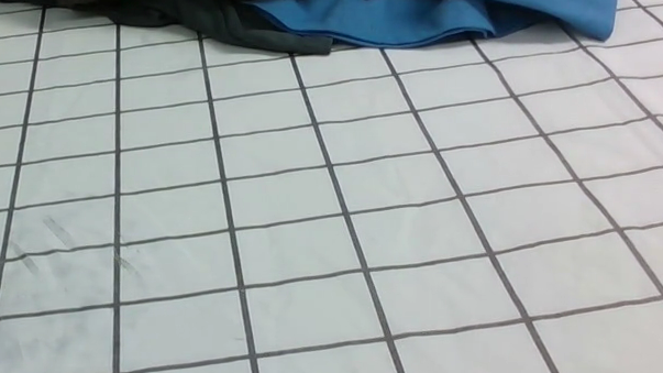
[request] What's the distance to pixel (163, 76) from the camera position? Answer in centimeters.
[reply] 53.5
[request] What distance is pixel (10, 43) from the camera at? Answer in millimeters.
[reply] 585
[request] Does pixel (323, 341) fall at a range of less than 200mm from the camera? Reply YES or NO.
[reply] NO.
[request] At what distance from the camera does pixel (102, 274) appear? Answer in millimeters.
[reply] 384
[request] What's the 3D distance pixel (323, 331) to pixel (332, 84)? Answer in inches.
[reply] 7.7
